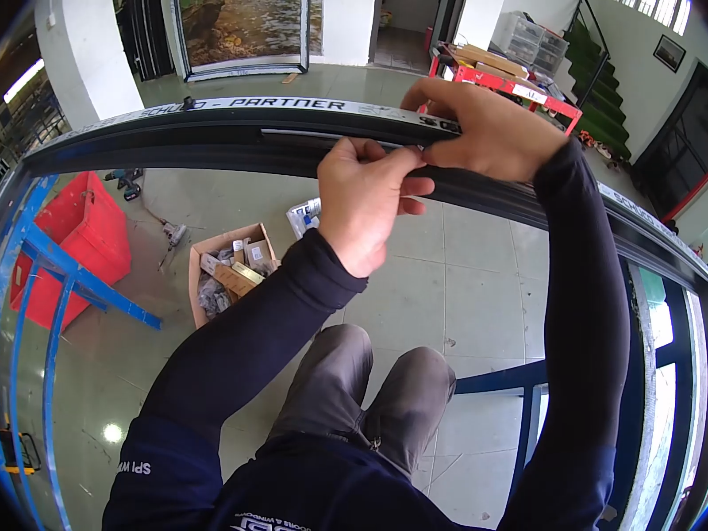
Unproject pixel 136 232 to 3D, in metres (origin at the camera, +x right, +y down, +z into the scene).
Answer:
(-1.182, -0.182, 1.123)

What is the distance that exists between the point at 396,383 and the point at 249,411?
56.6cm

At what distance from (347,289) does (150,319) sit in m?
1.046

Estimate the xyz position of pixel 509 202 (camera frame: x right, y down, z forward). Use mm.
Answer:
(174, -71, 266)

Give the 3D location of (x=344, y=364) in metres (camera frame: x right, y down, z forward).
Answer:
(-0.024, 0.235, 0.621)

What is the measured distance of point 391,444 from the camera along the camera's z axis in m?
0.489

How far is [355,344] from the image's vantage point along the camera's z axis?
0.679m

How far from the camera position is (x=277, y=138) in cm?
26.2

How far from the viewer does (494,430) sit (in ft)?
2.604

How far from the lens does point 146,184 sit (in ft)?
4.237

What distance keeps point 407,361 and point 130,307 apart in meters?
0.952

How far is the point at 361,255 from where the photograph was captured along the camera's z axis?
19.7 cm

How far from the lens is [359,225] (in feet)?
0.620

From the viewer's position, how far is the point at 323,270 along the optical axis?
0.616 ft

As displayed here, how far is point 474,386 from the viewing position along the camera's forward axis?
0.598 meters

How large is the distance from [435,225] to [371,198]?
1.132m
